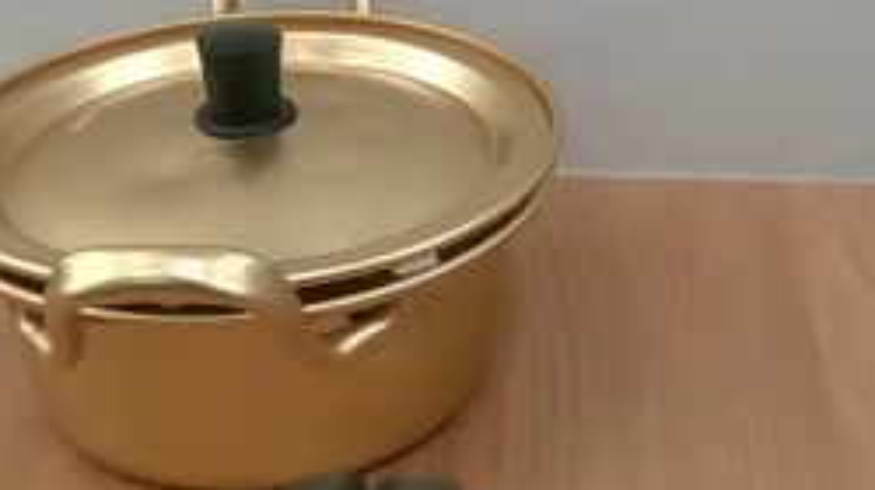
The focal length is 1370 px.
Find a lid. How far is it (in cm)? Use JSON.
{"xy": [330, 141], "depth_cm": 36.5}
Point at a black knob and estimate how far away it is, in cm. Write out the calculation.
Location: (243, 106)
Edges: (246, 26), (246, 138)
Size in the image = 138 - 26 = 112 px
True size: about 3.0 cm
Distance from the camera = focal length * true size / size in the image = 1370 * 3.0 / 112 = 36.7 cm
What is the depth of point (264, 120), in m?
0.366
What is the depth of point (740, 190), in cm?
49.7
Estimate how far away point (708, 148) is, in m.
0.503
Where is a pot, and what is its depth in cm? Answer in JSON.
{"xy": [236, 225], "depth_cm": 32.2}
